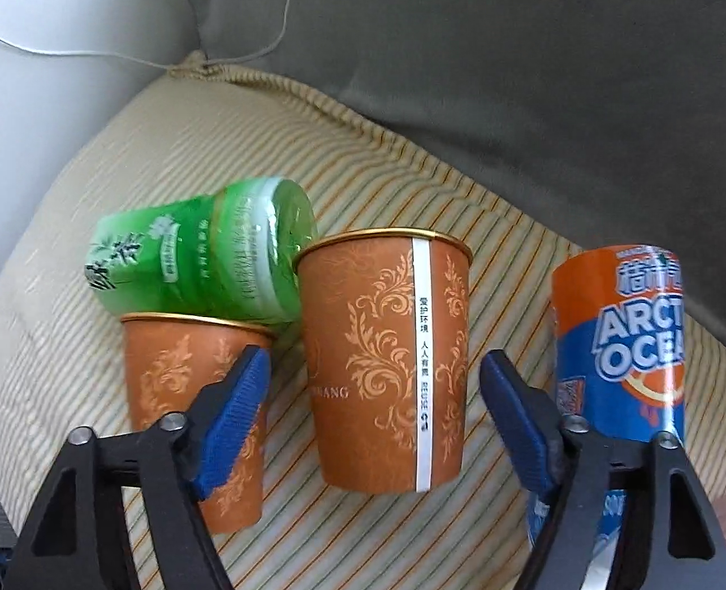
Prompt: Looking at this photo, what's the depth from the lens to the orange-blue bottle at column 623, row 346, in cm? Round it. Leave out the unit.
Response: 10

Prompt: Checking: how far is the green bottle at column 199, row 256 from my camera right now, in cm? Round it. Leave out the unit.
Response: 13

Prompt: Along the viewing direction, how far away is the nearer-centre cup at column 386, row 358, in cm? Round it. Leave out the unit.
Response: 10

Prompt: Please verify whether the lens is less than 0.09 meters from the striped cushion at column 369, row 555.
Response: No.

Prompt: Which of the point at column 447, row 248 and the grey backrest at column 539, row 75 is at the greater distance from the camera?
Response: grey backrest at column 539, row 75

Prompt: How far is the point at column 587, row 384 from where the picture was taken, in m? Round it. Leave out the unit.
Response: 0.10

